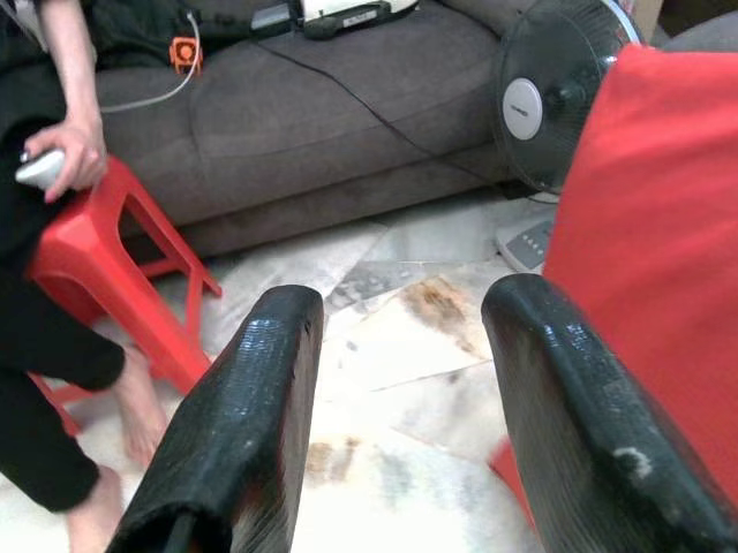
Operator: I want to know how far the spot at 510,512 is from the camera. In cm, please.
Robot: 70.6 cm
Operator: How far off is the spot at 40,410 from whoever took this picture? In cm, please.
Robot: 69.7 cm
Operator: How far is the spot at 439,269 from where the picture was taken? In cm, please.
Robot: 108.6 cm
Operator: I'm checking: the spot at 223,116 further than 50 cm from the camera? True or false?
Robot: true
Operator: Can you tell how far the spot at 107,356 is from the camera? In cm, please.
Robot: 74.3 cm
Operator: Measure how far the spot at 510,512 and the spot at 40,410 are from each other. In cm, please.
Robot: 71.9 cm
